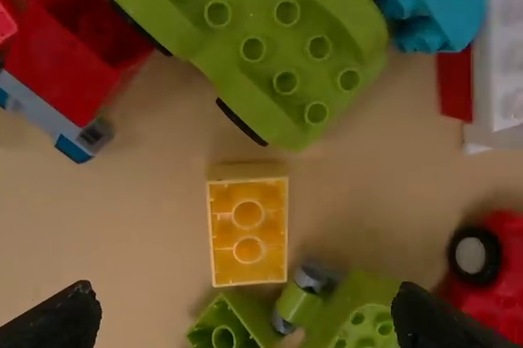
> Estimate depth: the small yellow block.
roughly 5.8 inches
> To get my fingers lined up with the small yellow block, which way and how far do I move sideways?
0.1 inches to the right
